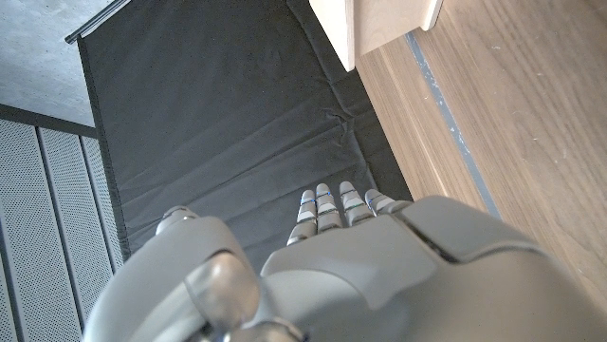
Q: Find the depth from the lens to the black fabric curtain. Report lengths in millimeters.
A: ~632 mm
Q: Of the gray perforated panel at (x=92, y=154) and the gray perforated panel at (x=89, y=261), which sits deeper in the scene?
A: the gray perforated panel at (x=92, y=154)
